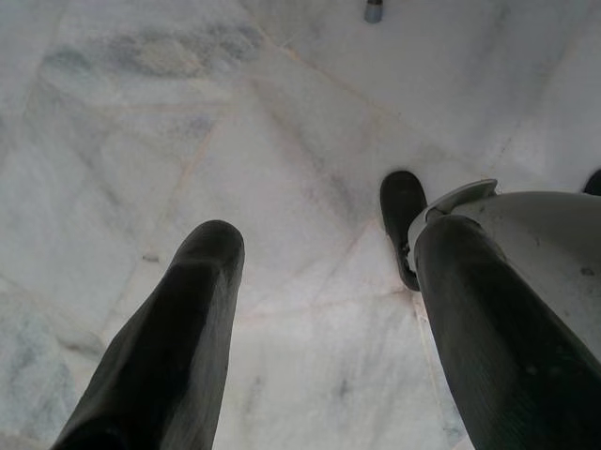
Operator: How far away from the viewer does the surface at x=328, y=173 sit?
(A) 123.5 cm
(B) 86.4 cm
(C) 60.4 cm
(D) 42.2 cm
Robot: C
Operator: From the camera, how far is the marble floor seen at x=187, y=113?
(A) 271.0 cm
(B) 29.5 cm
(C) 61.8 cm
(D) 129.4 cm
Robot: C
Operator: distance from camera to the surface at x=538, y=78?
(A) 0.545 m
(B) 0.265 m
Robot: A
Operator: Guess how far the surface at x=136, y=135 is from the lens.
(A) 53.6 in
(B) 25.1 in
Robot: B
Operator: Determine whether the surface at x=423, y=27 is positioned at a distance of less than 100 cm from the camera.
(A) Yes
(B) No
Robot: A
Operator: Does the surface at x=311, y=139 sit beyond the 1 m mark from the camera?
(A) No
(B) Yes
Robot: A
